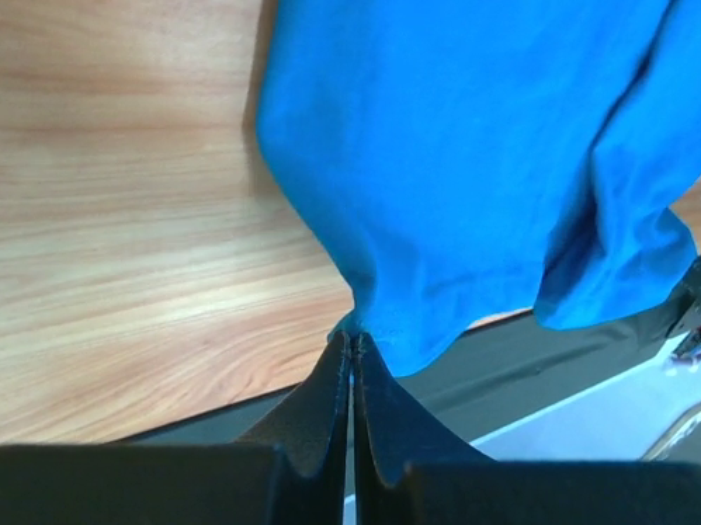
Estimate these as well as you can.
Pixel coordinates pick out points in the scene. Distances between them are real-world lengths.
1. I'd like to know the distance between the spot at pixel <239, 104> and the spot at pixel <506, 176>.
10.7 cm
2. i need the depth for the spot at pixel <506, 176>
20.1 cm
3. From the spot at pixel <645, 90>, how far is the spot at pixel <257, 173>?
15.1 cm
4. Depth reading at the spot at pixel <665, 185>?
25.2 cm
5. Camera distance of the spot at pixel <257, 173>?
15.1 cm
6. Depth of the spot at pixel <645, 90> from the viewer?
20.3 cm
